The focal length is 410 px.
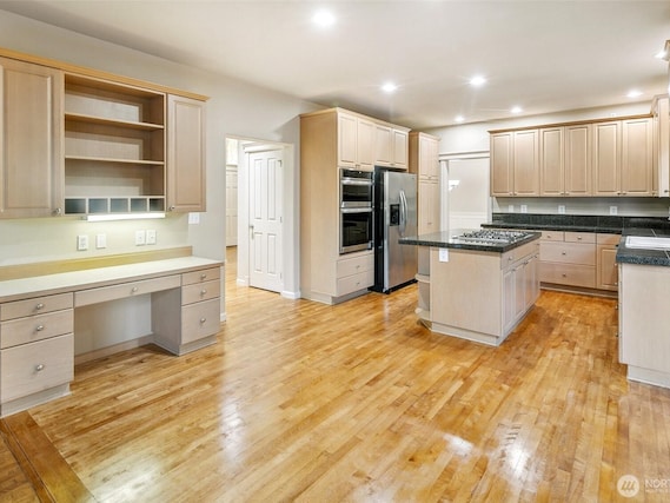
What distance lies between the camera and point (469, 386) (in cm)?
283

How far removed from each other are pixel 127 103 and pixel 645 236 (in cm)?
517

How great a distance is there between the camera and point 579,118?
583 cm

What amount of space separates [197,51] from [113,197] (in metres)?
1.47

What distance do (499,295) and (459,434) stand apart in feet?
5.07

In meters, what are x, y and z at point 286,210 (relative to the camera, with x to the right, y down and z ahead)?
(-0.63, -0.54, 5.40)

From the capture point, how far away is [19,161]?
276 cm

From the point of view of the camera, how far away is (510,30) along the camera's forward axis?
10.3 feet

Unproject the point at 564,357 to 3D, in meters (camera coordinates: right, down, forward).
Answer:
(1.89, 0.87, 3.33)

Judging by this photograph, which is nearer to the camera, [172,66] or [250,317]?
[172,66]

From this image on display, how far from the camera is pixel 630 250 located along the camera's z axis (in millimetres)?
3096

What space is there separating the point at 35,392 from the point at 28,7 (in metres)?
2.56

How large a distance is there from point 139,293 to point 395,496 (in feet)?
7.56

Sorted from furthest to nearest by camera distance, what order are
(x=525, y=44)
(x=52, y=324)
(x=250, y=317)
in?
(x=250, y=317) → (x=525, y=44) → (x=52, y=324)

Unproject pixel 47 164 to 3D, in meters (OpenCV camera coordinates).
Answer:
(-1.96, -0.59, 2.88)

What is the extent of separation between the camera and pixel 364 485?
186 centimetres

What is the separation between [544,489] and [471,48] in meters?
3.31

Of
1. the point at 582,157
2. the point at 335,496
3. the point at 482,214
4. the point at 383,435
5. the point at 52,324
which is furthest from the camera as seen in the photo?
the point at 482,214

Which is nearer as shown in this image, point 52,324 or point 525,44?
point 52,324

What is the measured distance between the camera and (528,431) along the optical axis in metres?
2.26

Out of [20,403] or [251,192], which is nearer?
[20,403]

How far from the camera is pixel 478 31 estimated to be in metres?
3.16

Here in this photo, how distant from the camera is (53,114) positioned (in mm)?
2876
